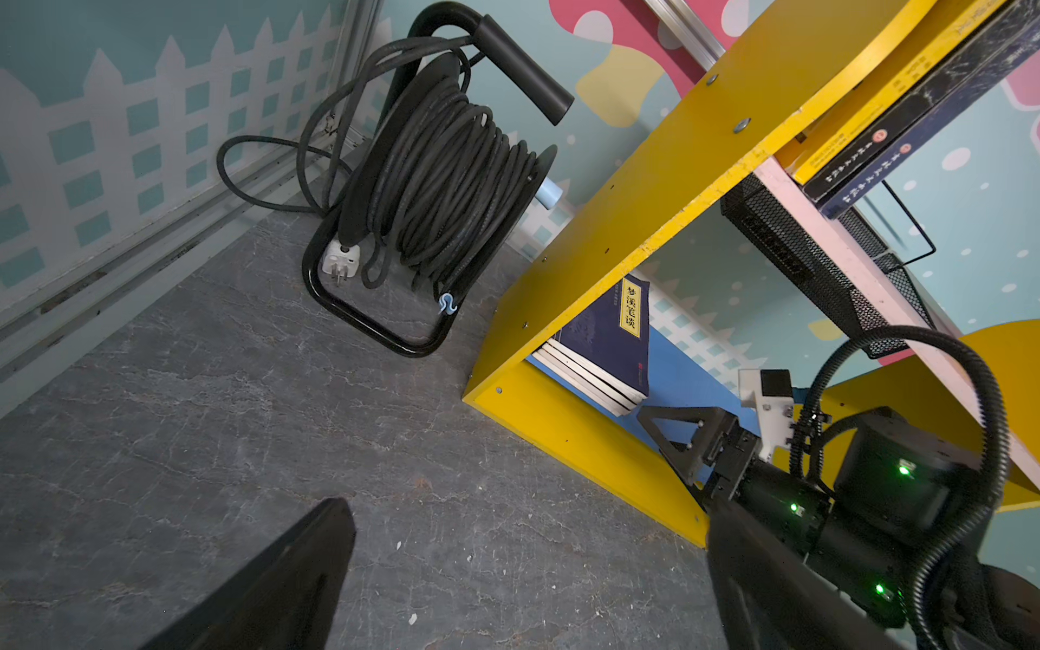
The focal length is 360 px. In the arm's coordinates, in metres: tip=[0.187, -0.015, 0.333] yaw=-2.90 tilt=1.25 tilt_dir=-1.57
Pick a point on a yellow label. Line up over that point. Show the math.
Yellow label: pixel (630, 290)
Where the gripper would land: (295, 602)
Offset right in the picture ≈ 0.255 m
Offset up in the picture ≈ 0.313 m
Picture right, in the arm's axes = (cos(yaw), sin(yaw)) = (cos(-2.90), sin(-2.90)) = (-0.971, -0.239)
Picture up, in the arm's axes = (-sin(yaw), cos(yaw)) = (0.239, -0.971)
Move = offset right × picture right + offset up × picture up = 0.255 × (-0.971, -0.239) + 0.313 × (0.239, -0.971) = (-0.173, -0.365) m
Goal = tip + move = (0.187, -0.015) + (-0.173, -0.365) = (0.014, -0.380) m
Length of the move = √((-0.173)² + (-0.365)²) = 0.404 m
Already lined up (within 0.02 m)? 0.404 ≥ 0.02, so no
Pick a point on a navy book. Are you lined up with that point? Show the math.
Navy book: pixel (604, 339)
Where the gripper would land: (295, 602)
Offset right in the picture ≈ 0.202 m
Offset up in the picture ≈ 0.220 m
Picture right, in the arm's axes = (cos(yaw), sin(yaw)) = (cos(-2.90), sin(-2.90)) = (-0.971, -0.239)
Picture up, in the arm's axes = (-sin(yaw), cos(yaw)) = (0.239, -0.971)
Move = offset right × picture right + offset up × picture up = 0.202 × (-0.971, -0.239) + 0.220 × (0.239, -0.971) = (-0.144, -0.262) m
Goal = tip + move = (0.187, -0.015) + (-0.144, -0.262) = (0.043, -0.277) m
Length of the move = √((-0.144)² + (-0.262)²) = 0.299 m
Lined up (within 0.02 m)? 0.299 ≥ 0.02, so no
